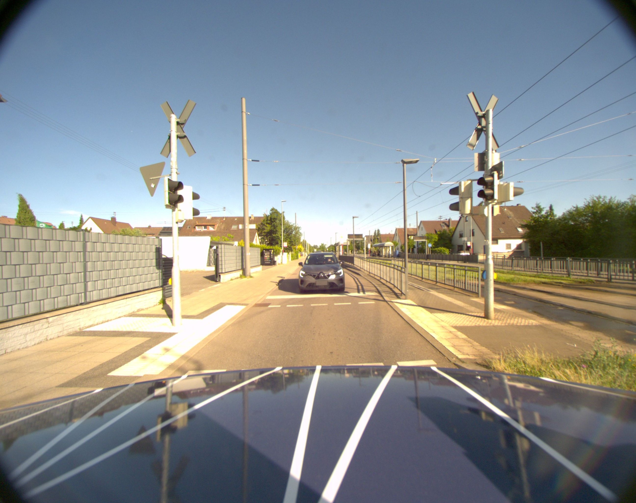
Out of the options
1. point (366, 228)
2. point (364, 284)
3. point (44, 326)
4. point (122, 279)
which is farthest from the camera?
point (366, 228)

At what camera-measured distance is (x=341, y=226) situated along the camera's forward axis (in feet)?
172

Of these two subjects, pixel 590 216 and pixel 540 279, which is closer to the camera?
pixel 540 279

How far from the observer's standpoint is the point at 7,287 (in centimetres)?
334

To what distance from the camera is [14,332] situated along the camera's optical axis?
3.39 m

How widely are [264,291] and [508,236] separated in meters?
44.8

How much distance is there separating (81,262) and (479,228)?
48873 millimetres

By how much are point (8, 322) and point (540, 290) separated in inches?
564

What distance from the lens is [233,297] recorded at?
842 cm

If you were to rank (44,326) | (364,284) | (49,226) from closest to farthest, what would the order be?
(44,326)
(364,284)
(49,226)

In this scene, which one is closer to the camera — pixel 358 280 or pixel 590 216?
pixel 358 280

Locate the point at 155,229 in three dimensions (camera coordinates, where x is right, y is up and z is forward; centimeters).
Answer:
(-5575, 836, 7625)

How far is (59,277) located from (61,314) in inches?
26.3

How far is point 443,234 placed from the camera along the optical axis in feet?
149

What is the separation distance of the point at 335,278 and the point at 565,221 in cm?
2872

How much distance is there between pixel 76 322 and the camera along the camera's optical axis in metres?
4.22

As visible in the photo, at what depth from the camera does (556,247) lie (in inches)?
893

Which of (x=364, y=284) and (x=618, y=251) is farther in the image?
(x=618, y=251)

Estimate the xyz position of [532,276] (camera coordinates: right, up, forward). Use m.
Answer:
(11.47, -1.24, 12.03)

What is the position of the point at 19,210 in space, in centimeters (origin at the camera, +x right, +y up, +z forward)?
(-2126, 305, 1585)

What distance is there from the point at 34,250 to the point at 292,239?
3509 centimetres

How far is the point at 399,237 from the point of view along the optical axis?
76992 millimetres

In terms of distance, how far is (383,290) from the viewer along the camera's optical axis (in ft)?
29.9
